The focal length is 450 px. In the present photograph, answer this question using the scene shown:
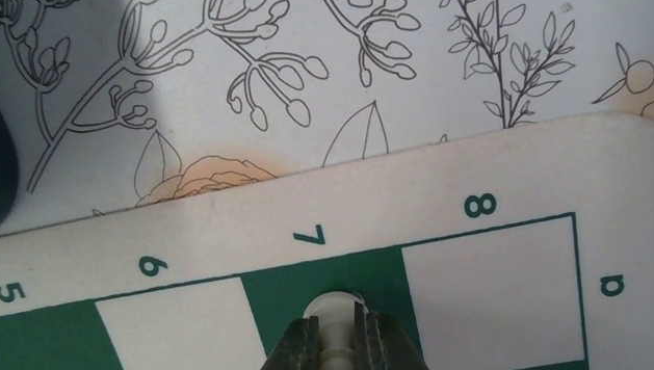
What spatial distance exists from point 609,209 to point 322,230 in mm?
61

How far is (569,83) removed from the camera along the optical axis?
86 mm

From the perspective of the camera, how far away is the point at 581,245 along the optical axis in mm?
95

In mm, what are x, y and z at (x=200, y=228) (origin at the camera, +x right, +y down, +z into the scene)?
(-28, 10, 100)

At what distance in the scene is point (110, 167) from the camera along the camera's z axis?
0.099m

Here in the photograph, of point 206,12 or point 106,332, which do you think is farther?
point 106,332

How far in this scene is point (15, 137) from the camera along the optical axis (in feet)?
0.323

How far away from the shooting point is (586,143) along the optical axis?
0.088m

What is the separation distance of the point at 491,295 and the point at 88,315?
9.5cm

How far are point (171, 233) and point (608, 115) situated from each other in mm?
95

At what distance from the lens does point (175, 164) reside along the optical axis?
9.8 centimetres

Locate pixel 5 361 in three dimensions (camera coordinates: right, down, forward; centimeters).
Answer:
(-8.2, 4.5, 11.5)

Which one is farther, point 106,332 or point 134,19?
point 106,332

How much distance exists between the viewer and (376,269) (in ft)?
0.327

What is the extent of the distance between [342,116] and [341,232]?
0.025 meters

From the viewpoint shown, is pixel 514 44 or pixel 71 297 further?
pixel 71 297

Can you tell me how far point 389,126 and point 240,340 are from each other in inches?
2.44

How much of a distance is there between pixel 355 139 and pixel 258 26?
0.097 feet

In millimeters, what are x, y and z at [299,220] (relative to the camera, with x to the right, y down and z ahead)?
(-6, 8, 98)

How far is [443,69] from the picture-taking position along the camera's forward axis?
0.287 feet

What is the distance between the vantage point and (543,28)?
84 mm
